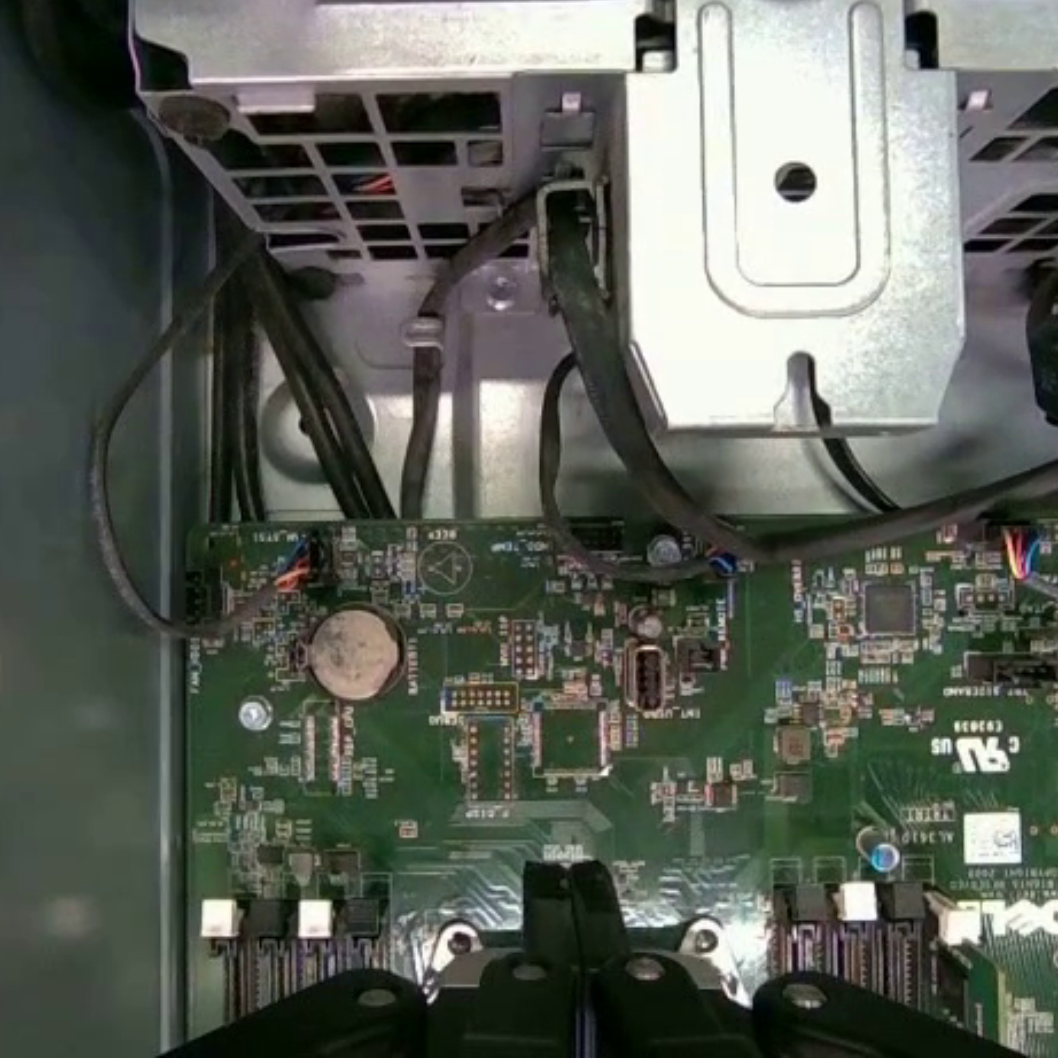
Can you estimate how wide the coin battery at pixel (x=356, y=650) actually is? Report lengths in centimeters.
2.2 centimeters
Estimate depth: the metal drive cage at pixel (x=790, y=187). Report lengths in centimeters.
13.2 centimeters
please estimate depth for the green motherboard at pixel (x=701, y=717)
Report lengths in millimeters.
208 millimeters
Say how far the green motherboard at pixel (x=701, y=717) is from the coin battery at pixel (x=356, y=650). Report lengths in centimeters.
8.0 centimeters
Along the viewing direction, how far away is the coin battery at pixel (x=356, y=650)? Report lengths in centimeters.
20.3 centimeters
